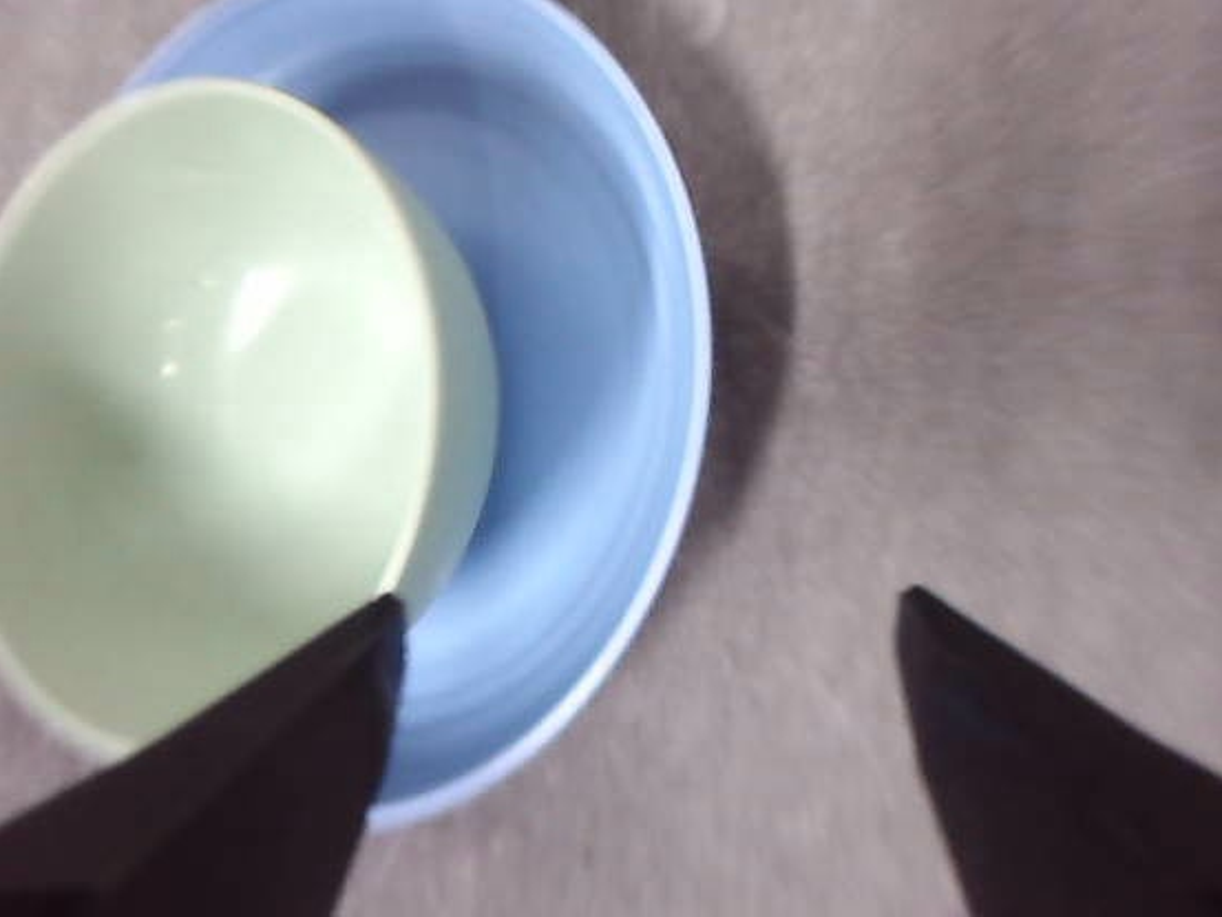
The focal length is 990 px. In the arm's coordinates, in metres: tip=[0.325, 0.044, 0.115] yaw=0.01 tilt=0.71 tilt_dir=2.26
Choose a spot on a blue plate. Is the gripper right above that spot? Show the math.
Blue plate: pixel (460, 71)
Going straight down, the gripper lands at: (857, 597)
Offset right in the picture ~ -0.090 m
Offset up in the picture ~ 0.124 m
Picture right, in the arm's axes = (cos(yaw), sin(yaw)) = (cos(0.01), sin(0.01)) = (1.000, 0.010)
Picture up, in the arm's axes = (-sin(yaw), cos(yaw)) = (-0.010, 1.000)
Move = offset right * picture right + offset up * picture up = -0.090 * (1.000, 0.010) + 0.124 * (-0.010, 1.000) = (-0.091, 0.123) m
Goal = tip + move = (0.325, 0.044) + (-0.091, 0.123) = (0.234, 0.167) m
Distance to move = sqrt((-0.091)**2 + 0.123**2) = 0.153 m
Lined up (within 0.02 m)? 0.153 >= 0.02, so no
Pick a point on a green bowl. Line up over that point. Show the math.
Green bowl: pixel (219, 392)
Going straight down, the gripper lands at: (857, 597)
Offset right in the picture ~ -0.170 m
Offset up in the picture ~ 0.050 m
Picture right, in the arm's axes = (cos(yaw), sin(yaw)) = (cos(0.01), sin(0.01)) = (1.000, 0.010)
Picture up, in the arm's axes = (-sin(yaw), cos(yaw)) = (-0.010, 1.000)
Move = offset right * picture right + offset up * picture up = -0.170 * (1.000, 0.010) + 0.050 * (-0.010, 1.000) = (-0.171, 0.048) m
Goal = tip + move = (0.325, 0.044) + (-0.171, 0.048) = (0.154, 0.092) m
Distance to move = sqrt((-0.171)**2 + 0.048**2) = 0.178 m
Lined up already (within 0.02 m)? 0.178 >= 0.02, so no
